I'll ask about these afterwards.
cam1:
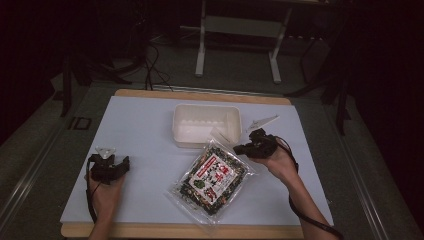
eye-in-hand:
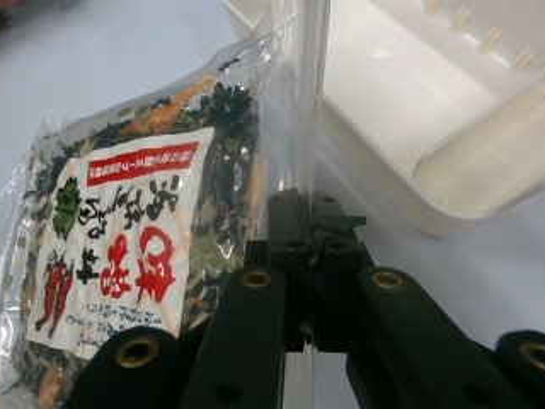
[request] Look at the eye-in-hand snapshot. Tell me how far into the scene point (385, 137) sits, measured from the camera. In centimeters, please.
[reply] In camera coordinates, point (385, 137) has a depth of 24.0 centimetres.
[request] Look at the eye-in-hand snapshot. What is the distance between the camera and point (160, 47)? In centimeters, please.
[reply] The distance between the lens and point (160, 47) is 30.0 centimetres.
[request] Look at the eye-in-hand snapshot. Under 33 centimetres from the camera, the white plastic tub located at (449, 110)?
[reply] yes
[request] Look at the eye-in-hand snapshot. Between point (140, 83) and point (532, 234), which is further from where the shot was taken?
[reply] Between point (532, 234) and point (140, 83), the object deeper in the scene is point (140, 83).
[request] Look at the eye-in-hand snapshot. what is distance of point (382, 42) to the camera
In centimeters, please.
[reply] Along the camera's viewing axis, point (382, 42) is 27.2 centimetres out.
